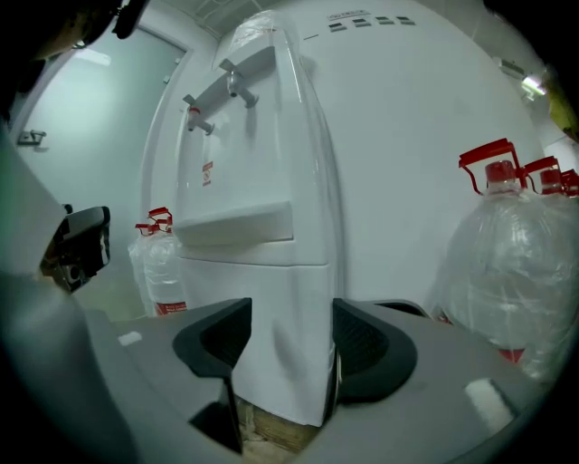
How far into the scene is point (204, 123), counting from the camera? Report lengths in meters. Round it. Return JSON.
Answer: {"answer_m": 0.21}
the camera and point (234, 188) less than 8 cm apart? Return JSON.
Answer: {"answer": false}
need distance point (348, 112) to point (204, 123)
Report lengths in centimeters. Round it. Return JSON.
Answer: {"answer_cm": 29}
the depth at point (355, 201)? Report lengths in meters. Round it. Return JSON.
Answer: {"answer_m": 0.21}
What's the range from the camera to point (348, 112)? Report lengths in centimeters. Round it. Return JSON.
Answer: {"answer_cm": 22}
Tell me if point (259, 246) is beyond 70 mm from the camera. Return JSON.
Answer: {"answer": true}
